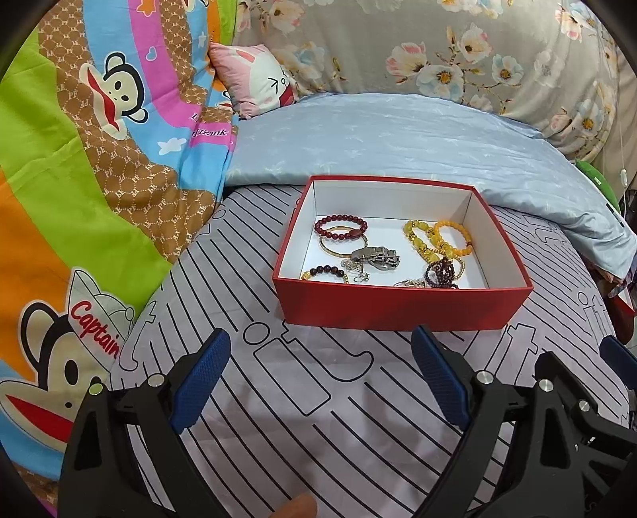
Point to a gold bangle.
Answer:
(339, 248)

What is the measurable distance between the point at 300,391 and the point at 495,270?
237 mm

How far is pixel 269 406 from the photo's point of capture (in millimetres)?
171

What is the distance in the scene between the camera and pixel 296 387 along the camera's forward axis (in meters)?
0.184

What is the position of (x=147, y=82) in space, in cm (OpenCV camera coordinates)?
(-37.4, -38.5, 32.7)

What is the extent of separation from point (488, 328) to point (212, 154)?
1.746ft

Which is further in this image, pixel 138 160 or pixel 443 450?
pixel 138 160

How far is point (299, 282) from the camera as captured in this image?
180 millimetres

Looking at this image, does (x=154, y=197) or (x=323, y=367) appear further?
(x=154, y=197)

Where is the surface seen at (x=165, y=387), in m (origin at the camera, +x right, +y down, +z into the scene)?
(-0.053, 0.044, 0.064)

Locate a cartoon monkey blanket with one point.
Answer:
(80, 159)

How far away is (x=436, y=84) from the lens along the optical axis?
788 mm

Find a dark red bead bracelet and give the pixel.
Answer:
[340, 227]

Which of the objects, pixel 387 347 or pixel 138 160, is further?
pixel 138 160

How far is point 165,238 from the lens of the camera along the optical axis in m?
0.359

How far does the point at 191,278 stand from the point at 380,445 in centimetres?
27.2

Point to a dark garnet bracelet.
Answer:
[440, 273]

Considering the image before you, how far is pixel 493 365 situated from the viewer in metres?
0.172

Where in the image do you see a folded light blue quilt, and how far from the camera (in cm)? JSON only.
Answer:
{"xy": [398, 136], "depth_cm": 51.3}

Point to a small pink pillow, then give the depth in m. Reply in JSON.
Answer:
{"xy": [259, 78], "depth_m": 0.700}

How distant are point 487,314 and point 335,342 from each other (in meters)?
0.143

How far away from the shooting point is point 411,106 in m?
0.779

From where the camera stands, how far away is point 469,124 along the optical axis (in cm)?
65.9
